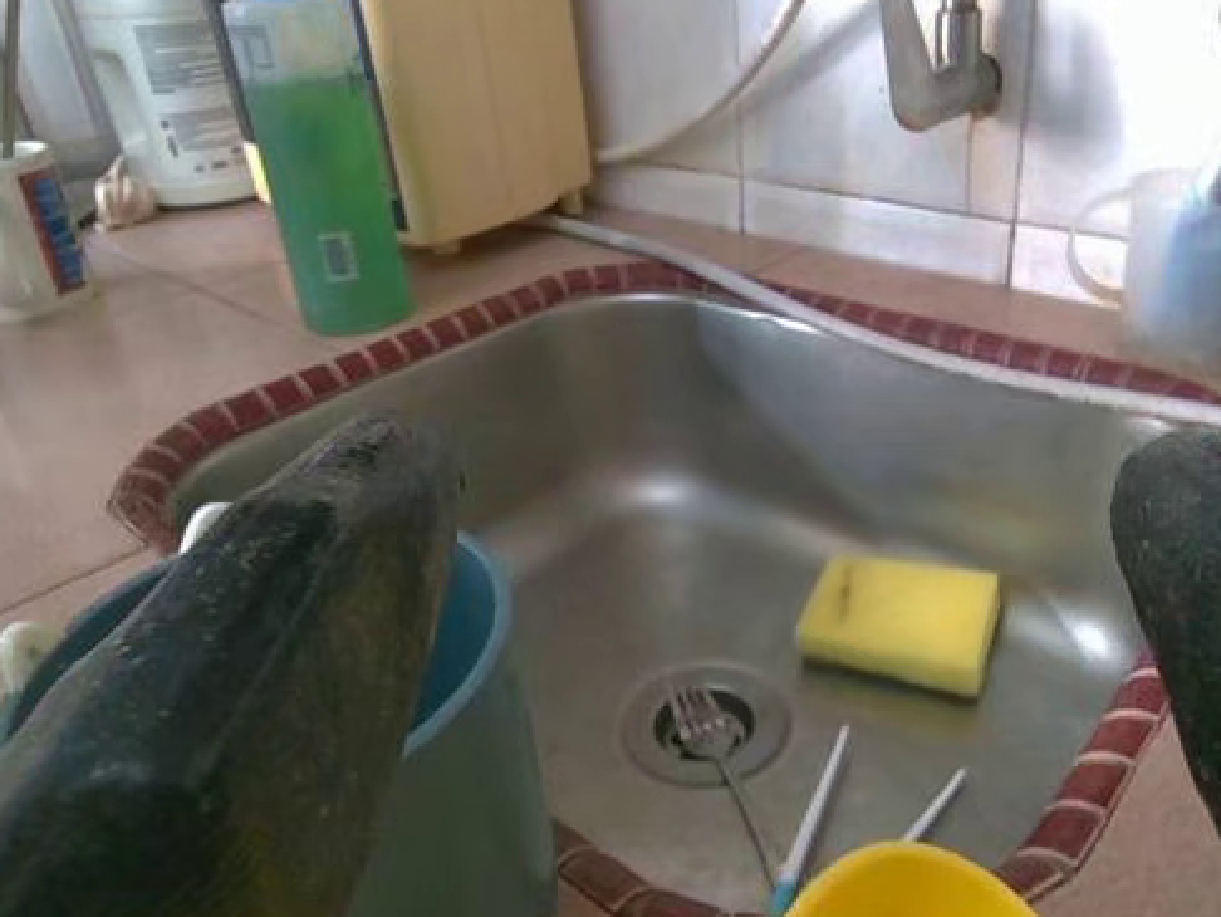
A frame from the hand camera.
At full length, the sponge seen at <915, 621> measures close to 3.7 inches.
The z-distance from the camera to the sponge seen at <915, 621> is 20.4 inches.
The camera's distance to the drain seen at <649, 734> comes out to 19.9 inches.
